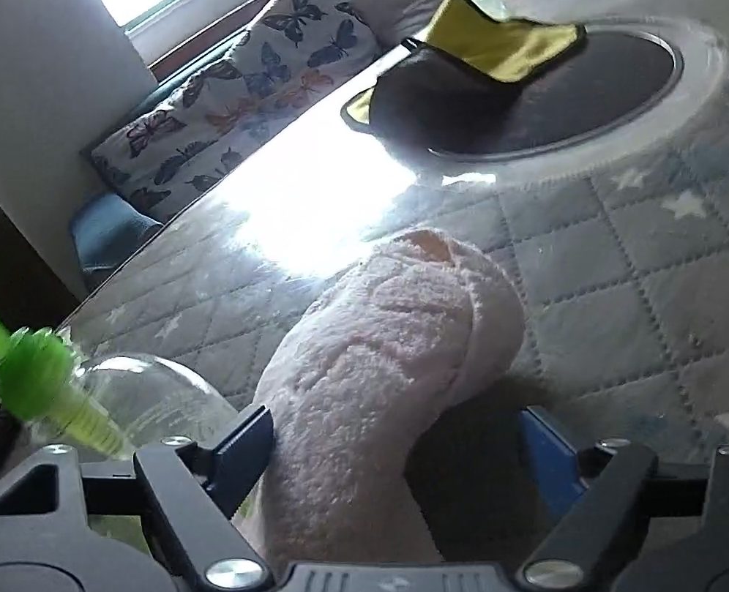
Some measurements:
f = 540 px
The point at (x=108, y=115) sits 1.772 m from the camera.
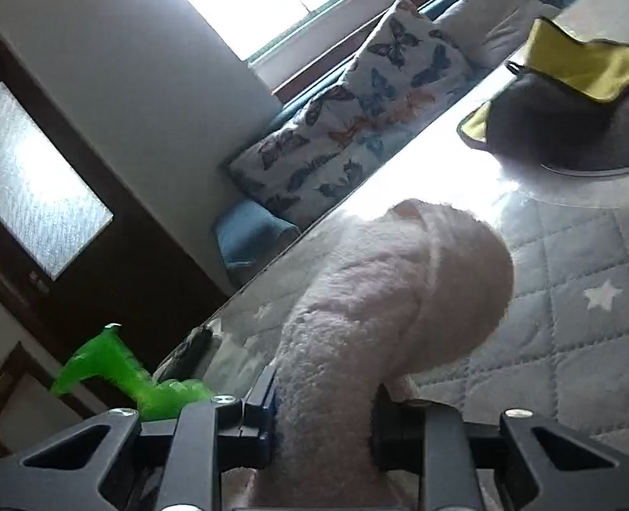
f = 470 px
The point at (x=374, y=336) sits 0.103 m from the camera.
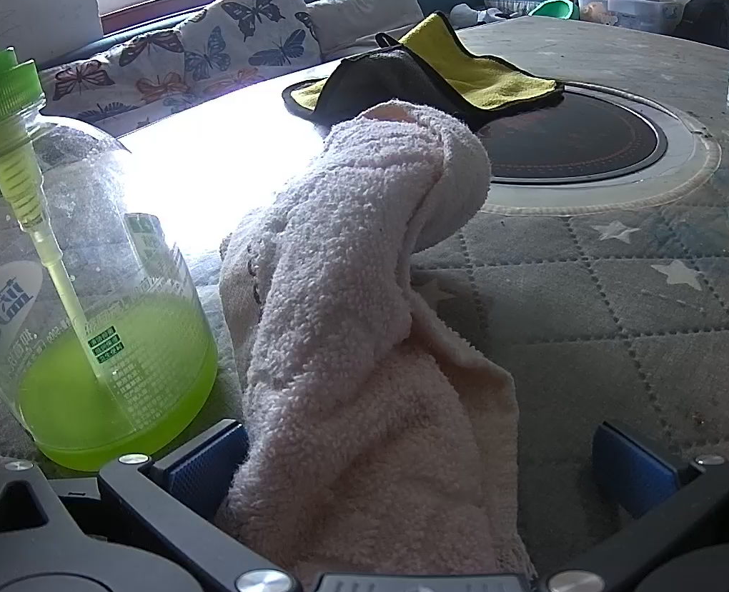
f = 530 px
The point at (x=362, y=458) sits 0.118 m from the camera.
